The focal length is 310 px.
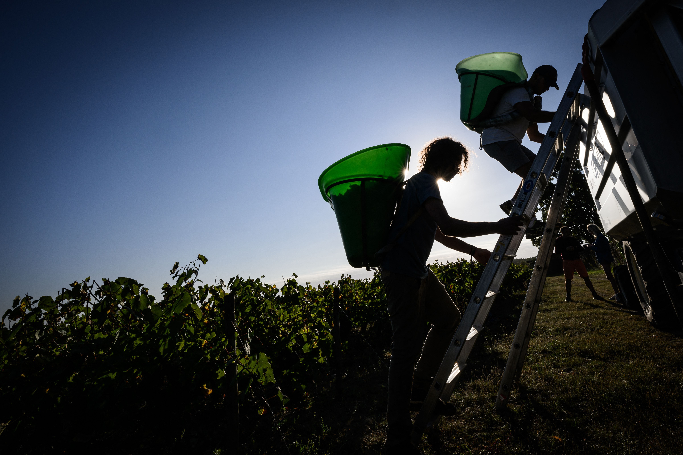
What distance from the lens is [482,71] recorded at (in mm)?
2371

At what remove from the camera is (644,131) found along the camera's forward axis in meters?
1.80

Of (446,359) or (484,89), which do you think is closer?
(446,359)

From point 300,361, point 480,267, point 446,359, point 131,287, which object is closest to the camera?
point 446,359

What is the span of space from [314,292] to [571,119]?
5.64 metres

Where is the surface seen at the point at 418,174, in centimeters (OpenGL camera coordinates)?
(52, 36, -207)

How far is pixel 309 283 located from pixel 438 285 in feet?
13.0

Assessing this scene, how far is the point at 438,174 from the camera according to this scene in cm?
219

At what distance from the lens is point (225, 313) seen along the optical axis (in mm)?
2242

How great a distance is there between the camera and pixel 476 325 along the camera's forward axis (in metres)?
1.93

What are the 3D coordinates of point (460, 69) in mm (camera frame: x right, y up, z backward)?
(961, 1274, -2498)

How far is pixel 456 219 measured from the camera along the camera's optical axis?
1851 millimetres

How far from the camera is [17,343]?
7.12 ft

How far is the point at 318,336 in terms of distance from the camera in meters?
3.62

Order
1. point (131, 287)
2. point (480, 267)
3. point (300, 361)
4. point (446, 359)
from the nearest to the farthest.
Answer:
1. point (446, 359)
2. point (131, 287)
3. point (300, 361)
4. point (480, 267)

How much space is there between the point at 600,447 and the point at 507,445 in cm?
49

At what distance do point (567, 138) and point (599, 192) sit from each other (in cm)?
169

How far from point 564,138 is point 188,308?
3101 millimetres

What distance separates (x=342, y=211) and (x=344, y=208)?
0.03 meters

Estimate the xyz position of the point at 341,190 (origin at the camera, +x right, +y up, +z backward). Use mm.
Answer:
(0, 245, -2051)

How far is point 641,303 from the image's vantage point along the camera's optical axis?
461cm

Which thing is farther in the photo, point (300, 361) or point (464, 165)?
point (300, 361)

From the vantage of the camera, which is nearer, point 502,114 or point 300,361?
point 502,114
